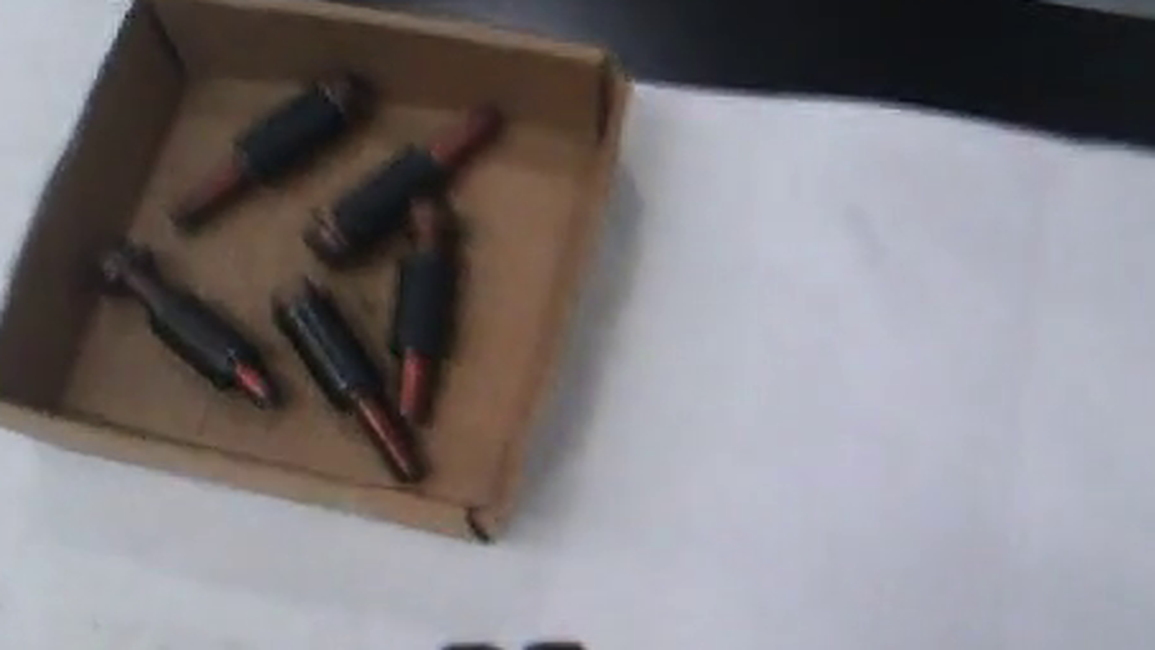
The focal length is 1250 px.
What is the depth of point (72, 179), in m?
0.405
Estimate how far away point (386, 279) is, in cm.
40.7
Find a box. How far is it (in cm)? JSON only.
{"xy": [220, 460], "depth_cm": 34.9}
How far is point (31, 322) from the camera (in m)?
0.396
